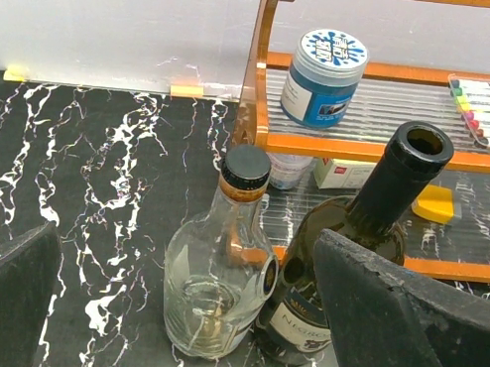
> Should the gripper move to the right or to the left in order to line up with the blue-lidded jar?
right
> is the small box located at (x=339, y=173) close enough for the fingertips if they can only reach 60 centimetres? True or false?
true
> gripper left of the dark bottle? True or false?
true
> Is 3.9 centimetres of forward travel enough to carry the fingertips beyond the point where they line up with the dark bottle? True or false?
false
> Toward the blue-lidded jar, does the dark bottle need to move up or down in the image?
up
